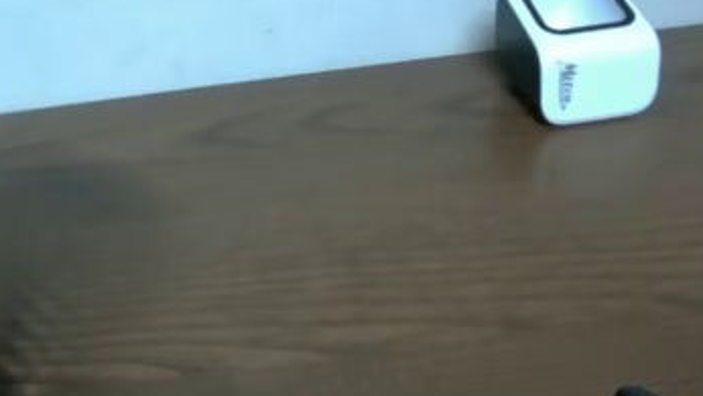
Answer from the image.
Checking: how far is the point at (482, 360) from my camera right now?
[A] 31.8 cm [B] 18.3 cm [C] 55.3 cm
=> A
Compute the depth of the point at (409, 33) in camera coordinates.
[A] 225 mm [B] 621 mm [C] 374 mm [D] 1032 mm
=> B
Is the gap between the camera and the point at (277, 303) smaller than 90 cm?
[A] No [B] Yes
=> B
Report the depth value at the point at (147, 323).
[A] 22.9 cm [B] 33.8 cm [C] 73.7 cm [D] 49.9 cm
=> B
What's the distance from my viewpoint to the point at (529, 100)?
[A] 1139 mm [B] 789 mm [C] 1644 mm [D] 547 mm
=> D
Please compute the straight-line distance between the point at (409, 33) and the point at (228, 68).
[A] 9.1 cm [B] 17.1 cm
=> B
